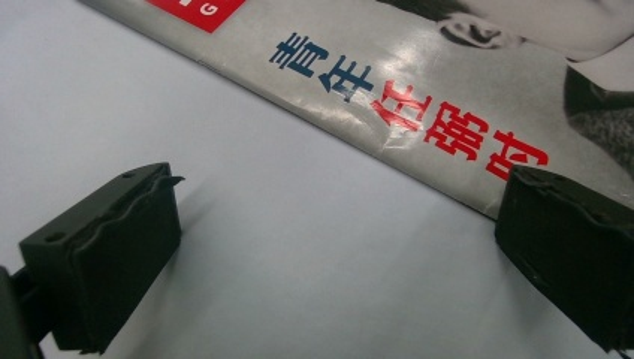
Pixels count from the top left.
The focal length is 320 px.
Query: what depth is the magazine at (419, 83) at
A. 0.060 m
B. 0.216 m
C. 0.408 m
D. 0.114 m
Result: D
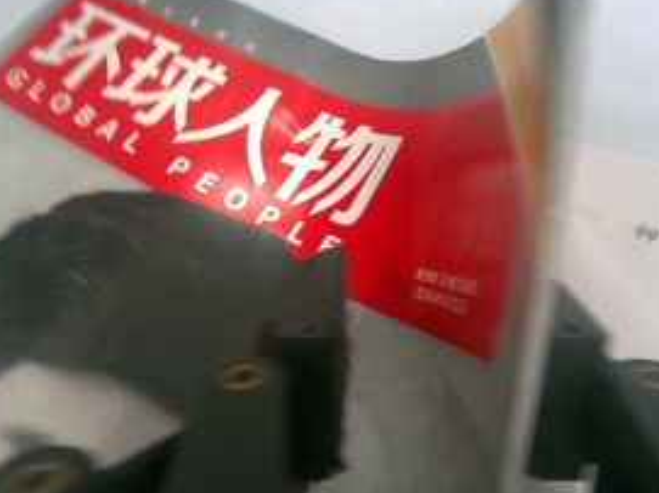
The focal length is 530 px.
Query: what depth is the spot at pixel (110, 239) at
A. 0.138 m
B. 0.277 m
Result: A
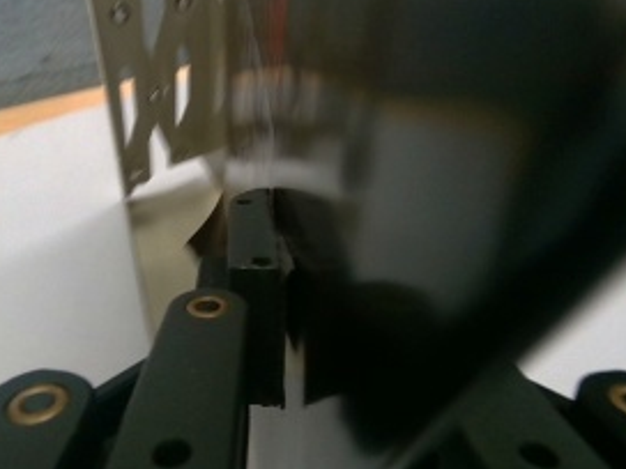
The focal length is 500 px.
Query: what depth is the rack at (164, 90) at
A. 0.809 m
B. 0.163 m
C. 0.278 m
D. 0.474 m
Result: C
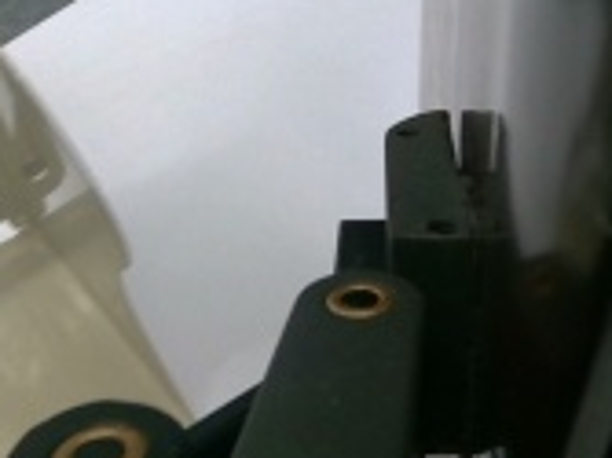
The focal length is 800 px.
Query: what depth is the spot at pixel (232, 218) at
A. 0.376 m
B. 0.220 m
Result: A
